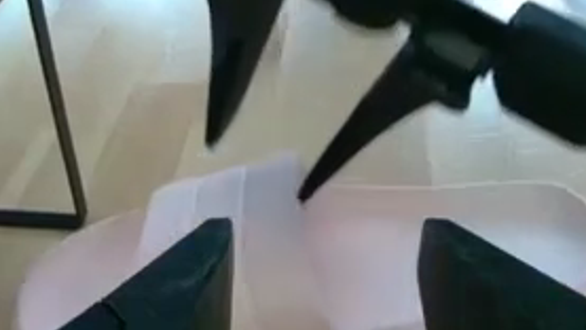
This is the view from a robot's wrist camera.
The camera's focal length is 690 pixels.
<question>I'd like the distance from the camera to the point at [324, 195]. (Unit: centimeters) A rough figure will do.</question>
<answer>Roughly 36 cm</answer>
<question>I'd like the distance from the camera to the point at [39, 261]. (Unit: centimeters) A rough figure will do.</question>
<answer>Roughly 31 cm</answer>
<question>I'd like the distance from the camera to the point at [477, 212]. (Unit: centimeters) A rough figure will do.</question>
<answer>Roughly 35 cm</answer>
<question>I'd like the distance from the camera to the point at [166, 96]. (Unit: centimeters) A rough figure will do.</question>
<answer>Roughly 45 cm</answer>
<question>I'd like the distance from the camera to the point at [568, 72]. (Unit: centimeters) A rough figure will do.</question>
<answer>Roughly 21 cm</answer>
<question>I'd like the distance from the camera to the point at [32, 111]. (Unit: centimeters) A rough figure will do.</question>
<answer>Roughly 44 cm</answer>
